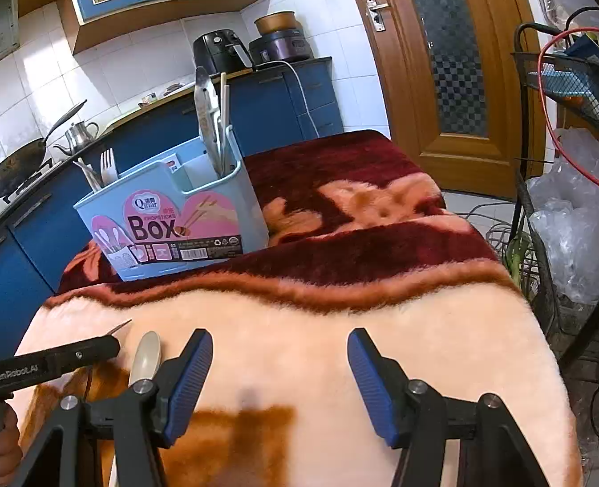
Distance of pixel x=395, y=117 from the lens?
1216 millimeters.
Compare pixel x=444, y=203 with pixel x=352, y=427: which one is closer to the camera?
Pixel x=352, y=427.
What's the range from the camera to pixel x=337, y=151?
402 millimeters.
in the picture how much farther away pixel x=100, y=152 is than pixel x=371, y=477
531 millimeters.
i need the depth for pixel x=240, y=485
88 millimeters.
